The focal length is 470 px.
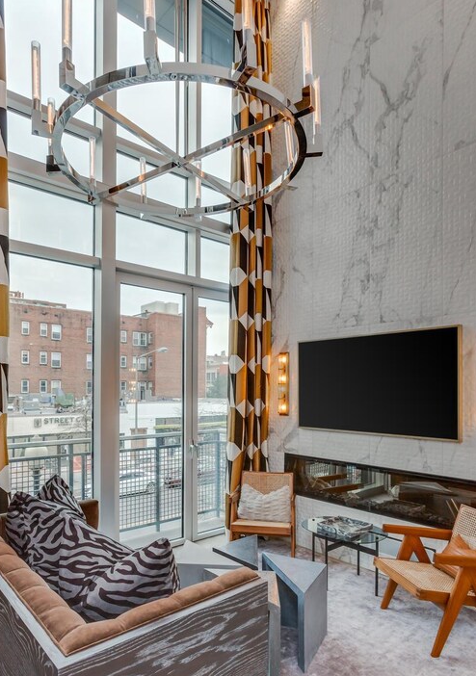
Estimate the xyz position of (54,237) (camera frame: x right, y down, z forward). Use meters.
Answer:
(-1.33, -0.72, 3.38)

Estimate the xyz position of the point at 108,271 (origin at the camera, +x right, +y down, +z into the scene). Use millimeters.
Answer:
(-986, -503, 3540)

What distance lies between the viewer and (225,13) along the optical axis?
188 inches

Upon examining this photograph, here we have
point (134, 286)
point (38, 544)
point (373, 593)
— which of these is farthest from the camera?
point (134, 286)

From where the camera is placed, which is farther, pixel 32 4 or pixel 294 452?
pixel 294 452

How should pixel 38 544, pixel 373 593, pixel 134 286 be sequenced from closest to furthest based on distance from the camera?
pixel 38 544 < pixel 373 593 < pixel 134 286

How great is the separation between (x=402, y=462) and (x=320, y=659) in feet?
5.05

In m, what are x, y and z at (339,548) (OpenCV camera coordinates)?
(0.85, 1.76, 3.87)

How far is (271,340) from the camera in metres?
4.59

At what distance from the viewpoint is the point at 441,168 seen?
3.43 m

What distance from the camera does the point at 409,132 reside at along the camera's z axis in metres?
3.63

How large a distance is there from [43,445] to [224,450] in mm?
1787

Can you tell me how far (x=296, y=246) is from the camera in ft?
14.5

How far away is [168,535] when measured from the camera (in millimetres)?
4030

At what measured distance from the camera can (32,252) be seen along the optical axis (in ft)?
10.5

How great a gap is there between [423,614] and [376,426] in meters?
1.29

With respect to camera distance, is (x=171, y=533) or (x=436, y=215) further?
(x=171, y=533)

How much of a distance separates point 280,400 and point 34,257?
2.45 metres

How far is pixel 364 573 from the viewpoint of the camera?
354cm

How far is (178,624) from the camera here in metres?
1.39

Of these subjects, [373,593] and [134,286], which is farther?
[134,286]

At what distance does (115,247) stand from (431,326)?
2407mm

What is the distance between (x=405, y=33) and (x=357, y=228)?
145 cm
